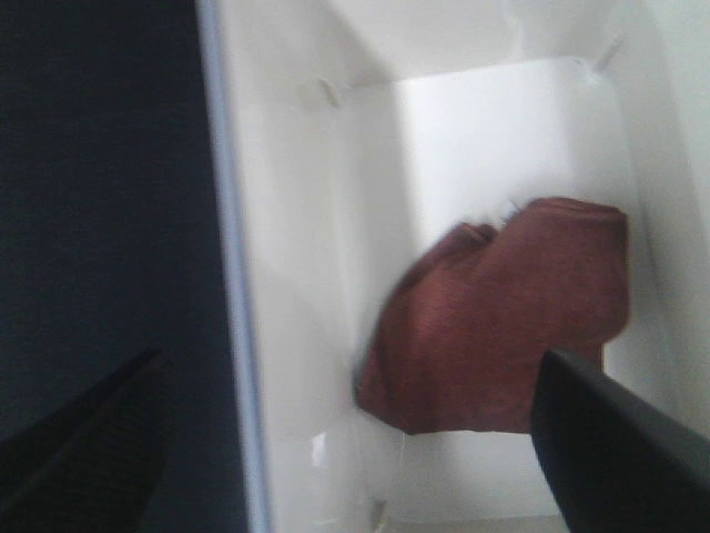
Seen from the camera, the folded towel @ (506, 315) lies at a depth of 37.9cm.
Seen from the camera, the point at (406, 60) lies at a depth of 40.6cm.
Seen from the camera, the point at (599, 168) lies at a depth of 40.7cm.
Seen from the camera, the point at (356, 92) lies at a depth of 43.2cm.
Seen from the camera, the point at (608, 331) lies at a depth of 37.3cm.
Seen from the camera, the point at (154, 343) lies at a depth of 43.0cm.
